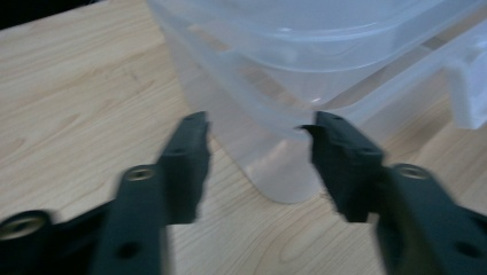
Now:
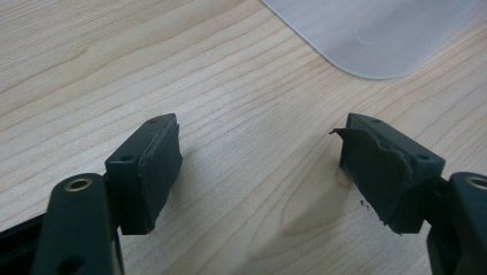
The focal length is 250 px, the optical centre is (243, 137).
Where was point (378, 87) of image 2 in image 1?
[289, 209]
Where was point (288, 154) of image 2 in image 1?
[225, 260]
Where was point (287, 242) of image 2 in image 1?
out of view
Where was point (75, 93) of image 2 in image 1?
hidden
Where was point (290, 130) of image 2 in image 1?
[227, 242]
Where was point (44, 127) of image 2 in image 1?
hidden
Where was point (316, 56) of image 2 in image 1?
[251, 185]
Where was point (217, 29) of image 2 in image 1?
hidden
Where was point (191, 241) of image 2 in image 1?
out of view
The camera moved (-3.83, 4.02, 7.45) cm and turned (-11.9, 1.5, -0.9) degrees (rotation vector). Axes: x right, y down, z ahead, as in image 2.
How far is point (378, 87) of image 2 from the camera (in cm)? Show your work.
In image 1: (289, 209)
Lens distortion: small
With the camera's turn undone = (289, 209) rotated by (11.9, -1.5, 0.9) degrees = (280, 156)
Shift in x = 280 - 378 = -98 px
Pixels from centre = 280 - 243 = 37 px
Depth = (focal length · move right - pixels from centre · move ahead) / shift = (250 · (-3.83) - 37 · 7.45) / (-98) = (-957.5 - 275.65) / (-98) = -1233.15 / (-98) = 12.6 cm
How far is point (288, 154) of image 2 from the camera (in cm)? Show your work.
In image 1: (225, 260)
Lens distortion: small
With the camera's turn undone = (225, 260) rotated by (11.9, -1.5, 0.9) degrees = (219, 201)
Shift in x = 219 - 288 = -69 px
Pixels from centre = 219 - 243 = -24 px
Depth = (focal length · move right - pixels from centre · move ahead) / shift = (250 · (-3.83) - (-24) · 7.45) / (-69) = (-957.5 - (-178.8)) / (-69) = -778.7 / (-69) = 11.3 cm
